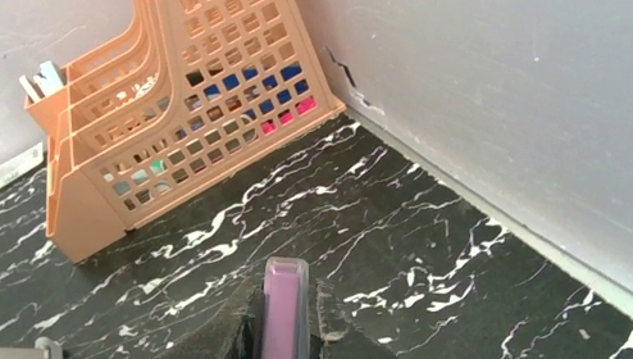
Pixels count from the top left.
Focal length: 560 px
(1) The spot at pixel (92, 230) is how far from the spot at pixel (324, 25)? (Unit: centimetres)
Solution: About 31 centimetres.
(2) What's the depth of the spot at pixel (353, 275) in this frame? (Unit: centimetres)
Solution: About 42 centimetres.
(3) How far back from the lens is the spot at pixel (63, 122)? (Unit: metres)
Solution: About 0.65 metres.
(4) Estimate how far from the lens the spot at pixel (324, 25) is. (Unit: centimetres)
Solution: About 58 centimetres.
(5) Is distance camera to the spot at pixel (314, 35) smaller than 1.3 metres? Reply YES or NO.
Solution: YES.
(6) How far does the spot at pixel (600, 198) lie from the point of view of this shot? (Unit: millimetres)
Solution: About 329 millimetres.
